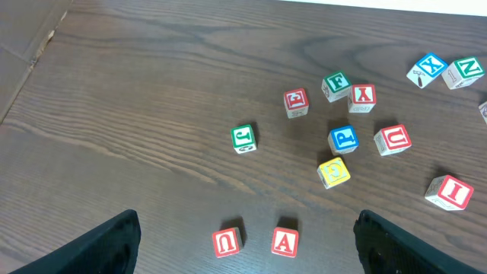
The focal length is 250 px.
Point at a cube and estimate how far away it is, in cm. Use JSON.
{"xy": [430, 65], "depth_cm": 34.0}
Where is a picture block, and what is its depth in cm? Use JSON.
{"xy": [297, 103], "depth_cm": 35.5}
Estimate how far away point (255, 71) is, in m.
0.418
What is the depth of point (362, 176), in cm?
33.8
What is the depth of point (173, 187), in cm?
37.9
